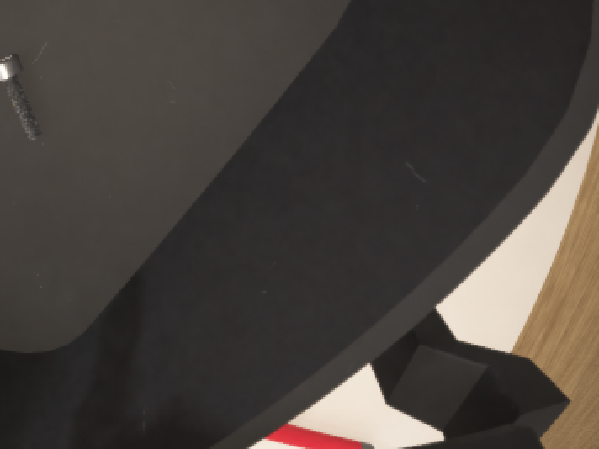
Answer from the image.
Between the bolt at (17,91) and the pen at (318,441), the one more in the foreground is the bolt.
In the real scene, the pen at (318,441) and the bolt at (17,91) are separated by 19.8 cm, point to point.
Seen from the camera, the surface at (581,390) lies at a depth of 198.3 cm.
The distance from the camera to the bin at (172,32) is 10.4 cm.
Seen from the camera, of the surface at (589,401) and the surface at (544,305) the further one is the surface at (589,401).
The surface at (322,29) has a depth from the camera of 11.4 cm.
